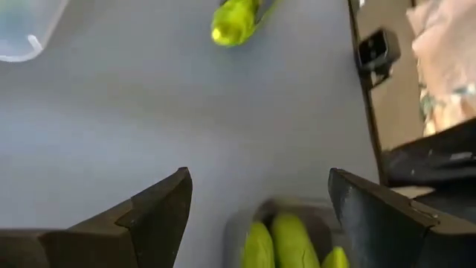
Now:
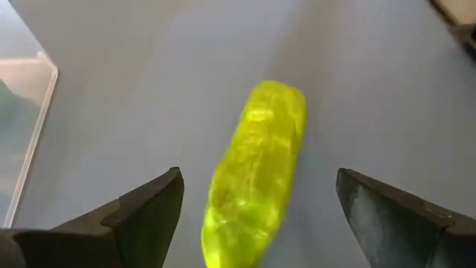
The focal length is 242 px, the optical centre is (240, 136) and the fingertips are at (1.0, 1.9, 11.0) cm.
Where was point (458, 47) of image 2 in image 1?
[353, 59]
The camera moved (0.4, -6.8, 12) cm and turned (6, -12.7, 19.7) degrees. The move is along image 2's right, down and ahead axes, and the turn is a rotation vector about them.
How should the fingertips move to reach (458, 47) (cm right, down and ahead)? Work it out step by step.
Same point in image 1: (353, 59)
Lens distortion: small
Corrected for the turn = (353, 59) rotated by (-6, 12.7, -19.7) degrees = (387, 32)
Parallax in x = 387 - 458 = -71 px
Pixels from centre = 387 - 240 = 147 px
Depth = (focal length * move right - pixels from centre * move ahead) / parallax = (242 * 0.4 - 147 * 12) / (-71) = (96.8 - 1764) / (-71) = -1667.2 / (-71) = 23.5 cm
Right of the camera ≈ 21.5 cm
Down from the camera ≈ -8.7 cm
Offset = (right, down, depth) - fingertips = (21.5, -8.7, 23.5) - (1.0, 1.9, 11.0) = (20.5, -10.6, 12.5) cm
Between the fingers? no
